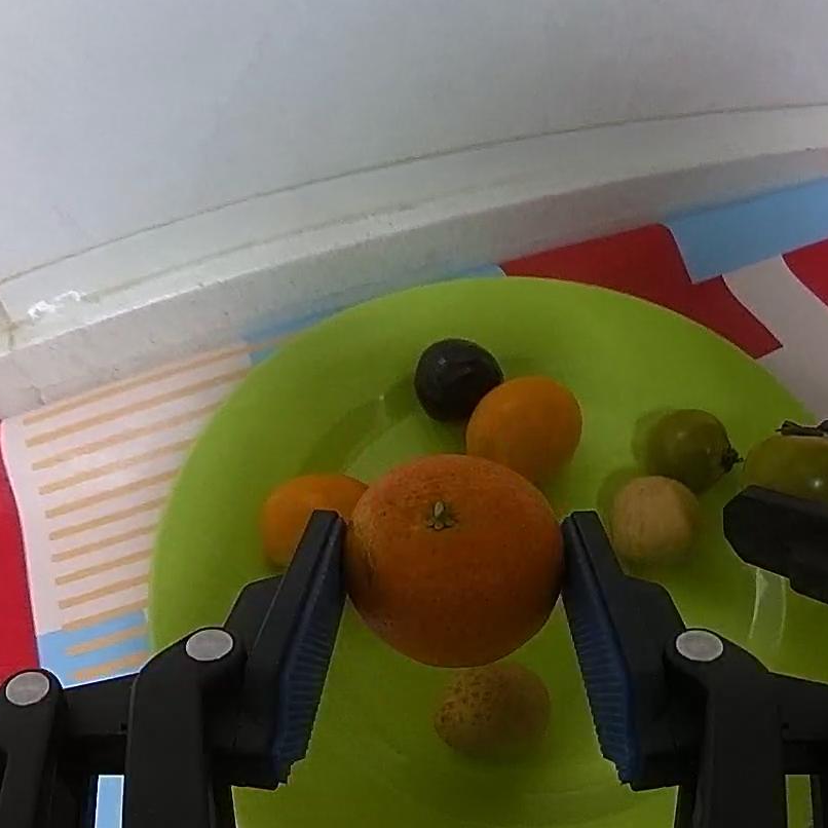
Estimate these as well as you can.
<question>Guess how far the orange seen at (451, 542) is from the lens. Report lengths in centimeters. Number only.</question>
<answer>9.7</answer>
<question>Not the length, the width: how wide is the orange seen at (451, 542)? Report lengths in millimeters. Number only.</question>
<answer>36</answer>
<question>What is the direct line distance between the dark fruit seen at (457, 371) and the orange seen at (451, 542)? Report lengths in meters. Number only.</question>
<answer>0.105</answer>
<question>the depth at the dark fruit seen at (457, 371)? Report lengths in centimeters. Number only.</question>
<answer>19.8</answer>
